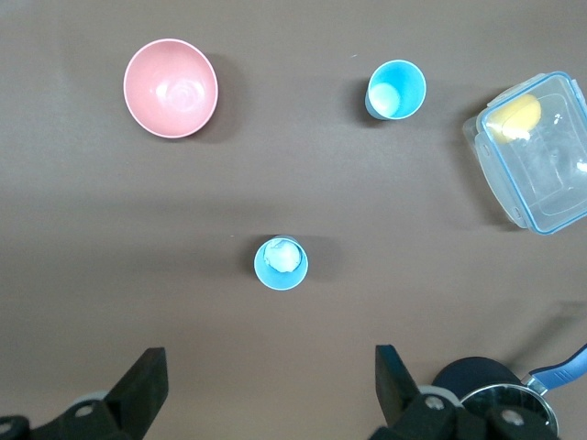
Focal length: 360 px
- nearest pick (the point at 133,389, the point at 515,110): the point at 133,389
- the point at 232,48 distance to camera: 537mm
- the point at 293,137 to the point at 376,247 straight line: 223mm
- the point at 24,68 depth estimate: 546mm
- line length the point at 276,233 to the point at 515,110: 392mm
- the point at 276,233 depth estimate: 581mm
